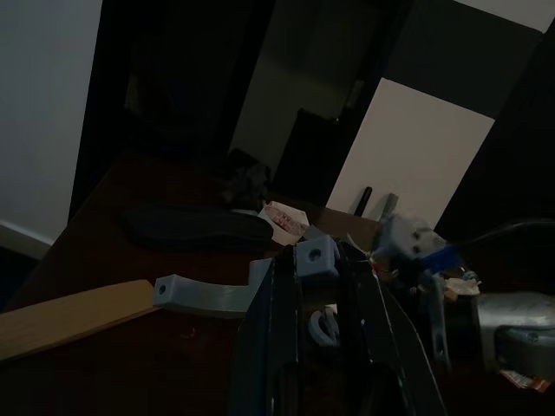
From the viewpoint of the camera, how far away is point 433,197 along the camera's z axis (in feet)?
3.53

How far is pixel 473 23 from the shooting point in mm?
943

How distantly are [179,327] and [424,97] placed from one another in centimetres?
94.0

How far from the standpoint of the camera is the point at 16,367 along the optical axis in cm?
24.5

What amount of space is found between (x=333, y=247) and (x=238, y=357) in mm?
38

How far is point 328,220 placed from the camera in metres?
0.79

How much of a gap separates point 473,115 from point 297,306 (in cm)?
111.1

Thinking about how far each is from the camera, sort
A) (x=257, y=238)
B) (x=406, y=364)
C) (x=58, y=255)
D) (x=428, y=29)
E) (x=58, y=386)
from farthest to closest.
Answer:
(x=428, y=29)
(x=257, y=238)
(x=58, y=255)
(x=58, y=386)
(x=406, y=364)

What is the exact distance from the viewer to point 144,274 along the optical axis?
1.283 ft

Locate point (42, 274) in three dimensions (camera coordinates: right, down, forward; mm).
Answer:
(-233, 67, 340)

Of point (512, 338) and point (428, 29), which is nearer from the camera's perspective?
point (512, 338)

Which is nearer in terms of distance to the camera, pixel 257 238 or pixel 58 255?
pixel 58 255

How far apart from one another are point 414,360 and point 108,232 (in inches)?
17.46

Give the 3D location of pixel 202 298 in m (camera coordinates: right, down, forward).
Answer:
(-0.029, 0.034, 0.128)

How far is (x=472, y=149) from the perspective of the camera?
103.1cm

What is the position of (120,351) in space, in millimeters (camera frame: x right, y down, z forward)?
(-133, 120, 286)

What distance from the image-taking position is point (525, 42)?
95.2 centimetres

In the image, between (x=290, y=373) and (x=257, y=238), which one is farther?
(x=257, y=238)

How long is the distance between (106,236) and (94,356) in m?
0.19

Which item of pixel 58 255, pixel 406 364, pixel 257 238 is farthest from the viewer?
pixel 257 238

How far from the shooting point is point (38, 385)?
0.24 meters

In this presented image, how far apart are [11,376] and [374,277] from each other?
0.901 ft

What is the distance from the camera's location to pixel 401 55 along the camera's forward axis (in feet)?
3.22
